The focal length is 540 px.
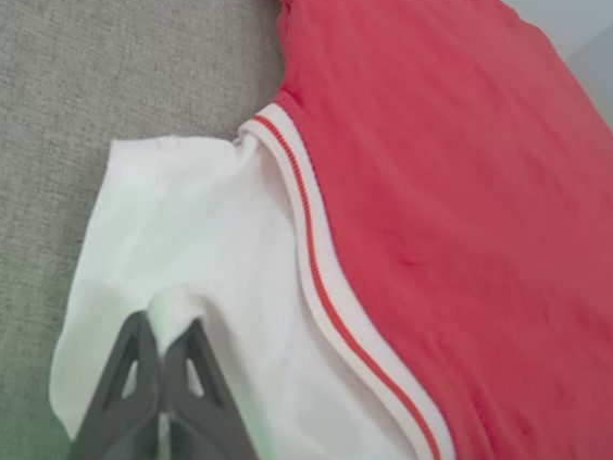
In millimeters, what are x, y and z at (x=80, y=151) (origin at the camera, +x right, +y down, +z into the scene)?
(-59, -21, 133)

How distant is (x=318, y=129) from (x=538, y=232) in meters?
0.125

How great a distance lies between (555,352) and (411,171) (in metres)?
0.089

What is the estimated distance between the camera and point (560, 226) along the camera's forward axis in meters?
0.280

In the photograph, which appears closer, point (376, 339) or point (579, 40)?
point (376, 339)

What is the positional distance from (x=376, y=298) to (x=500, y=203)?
103 mm

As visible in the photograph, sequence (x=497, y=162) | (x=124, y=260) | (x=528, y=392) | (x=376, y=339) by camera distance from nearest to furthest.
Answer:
(x=124, y=260)
(x=376, y=339)
(x=528, y=392)
(x=497, y=162)

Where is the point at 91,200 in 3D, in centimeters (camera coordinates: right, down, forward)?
(-5.4, -0.8, 13.0)

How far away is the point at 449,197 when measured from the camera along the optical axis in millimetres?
230

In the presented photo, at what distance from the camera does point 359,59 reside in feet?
0.735

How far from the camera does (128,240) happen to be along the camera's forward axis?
5.00 inches

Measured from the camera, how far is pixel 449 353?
0.186 meters

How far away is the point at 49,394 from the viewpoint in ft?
0.353

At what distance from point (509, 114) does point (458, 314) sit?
12.6 cm

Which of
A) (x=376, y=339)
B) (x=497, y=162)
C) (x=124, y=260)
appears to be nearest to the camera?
(x=124, y=260)

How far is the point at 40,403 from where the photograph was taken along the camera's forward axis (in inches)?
4.17

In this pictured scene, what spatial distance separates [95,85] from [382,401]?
0.117 m

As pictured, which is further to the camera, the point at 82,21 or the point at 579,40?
the point at 579,40

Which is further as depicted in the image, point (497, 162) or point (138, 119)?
point (497, 162)

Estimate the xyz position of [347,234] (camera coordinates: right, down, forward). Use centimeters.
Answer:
(1.2, 0.2, 18.2)

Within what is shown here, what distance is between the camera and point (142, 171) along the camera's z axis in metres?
0.137

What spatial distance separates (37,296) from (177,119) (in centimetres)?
6.9

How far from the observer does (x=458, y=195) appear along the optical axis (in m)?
0.235
